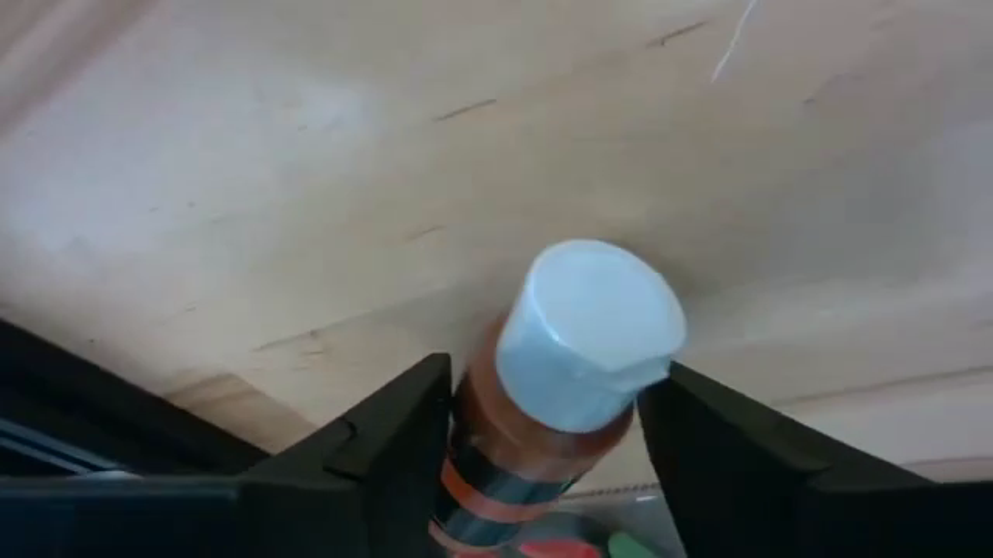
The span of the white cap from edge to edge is 2.7 centimetres.
